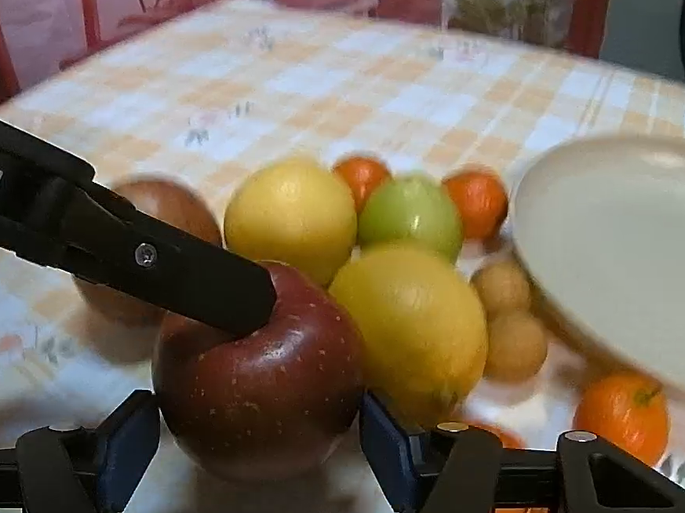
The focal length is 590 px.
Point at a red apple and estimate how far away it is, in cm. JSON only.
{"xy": [262, 405], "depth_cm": 12.4}
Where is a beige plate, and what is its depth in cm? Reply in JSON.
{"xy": [668, 249], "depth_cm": 23.6}
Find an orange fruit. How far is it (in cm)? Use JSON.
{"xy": [624, 405], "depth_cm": 15.6}
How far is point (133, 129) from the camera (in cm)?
41.6
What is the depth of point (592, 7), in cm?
87.3
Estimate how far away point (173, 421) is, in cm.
13.2
